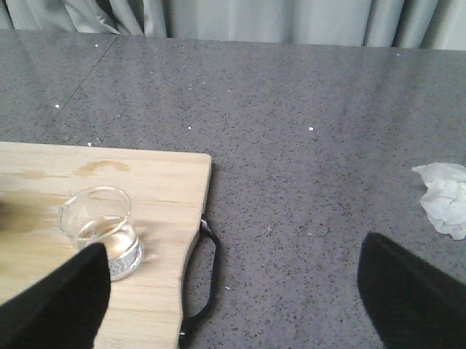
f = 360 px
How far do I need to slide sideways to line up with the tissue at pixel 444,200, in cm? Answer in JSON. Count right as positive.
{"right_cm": 20.1}
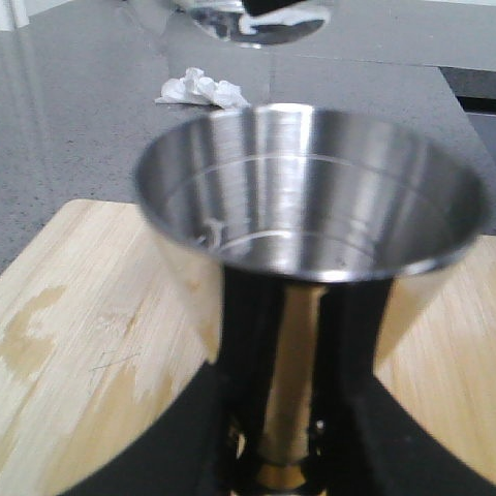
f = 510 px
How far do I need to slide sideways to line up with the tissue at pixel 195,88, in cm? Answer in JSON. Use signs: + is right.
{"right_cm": -8.1}
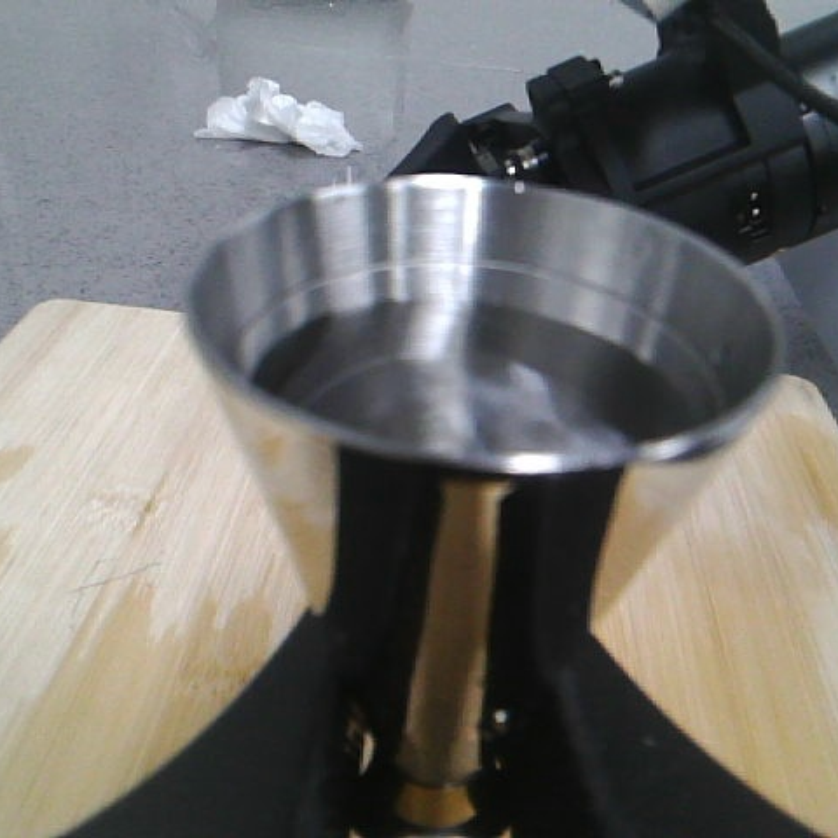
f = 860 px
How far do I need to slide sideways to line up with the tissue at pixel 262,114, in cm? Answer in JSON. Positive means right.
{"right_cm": -9.5}
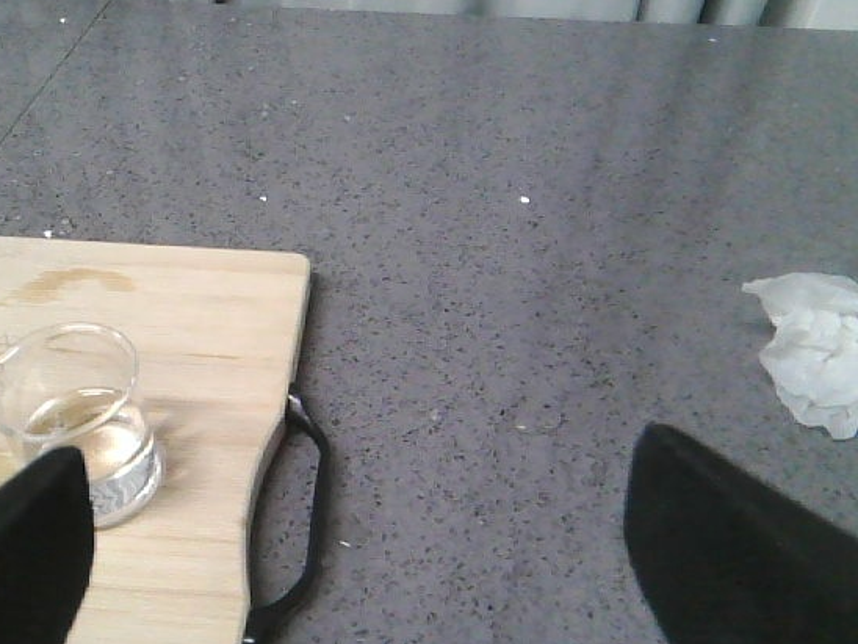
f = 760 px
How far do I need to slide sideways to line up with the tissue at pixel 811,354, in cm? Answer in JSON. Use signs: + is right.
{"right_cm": 20.0}
